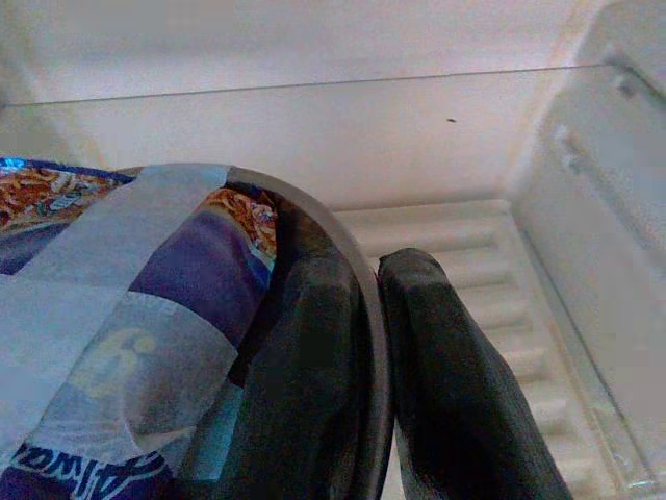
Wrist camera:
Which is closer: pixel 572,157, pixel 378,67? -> Pixel 378,67 is closest.
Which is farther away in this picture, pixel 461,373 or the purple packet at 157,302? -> Probably the purple packet at 157,302.
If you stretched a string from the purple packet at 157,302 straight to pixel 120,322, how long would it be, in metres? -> 0.008m or so.
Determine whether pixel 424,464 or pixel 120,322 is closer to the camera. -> Going with pixel 424,464.
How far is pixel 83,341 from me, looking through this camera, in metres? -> 0.081m.
